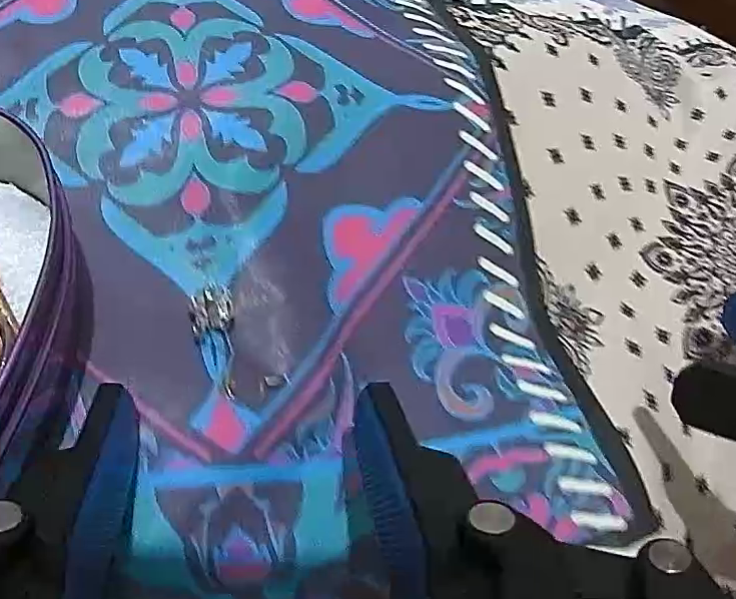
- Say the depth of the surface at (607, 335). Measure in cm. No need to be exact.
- 19 cm or so.
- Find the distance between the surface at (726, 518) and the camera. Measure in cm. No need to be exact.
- Its depth is about 16 cm.
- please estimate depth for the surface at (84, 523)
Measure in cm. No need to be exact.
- That's 7 cm.
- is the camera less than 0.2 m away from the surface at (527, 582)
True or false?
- True.
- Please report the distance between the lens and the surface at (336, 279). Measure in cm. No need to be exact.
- Looks like 16 cm.
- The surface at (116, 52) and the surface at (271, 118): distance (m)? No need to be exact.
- About 0.05 m, straight-line.
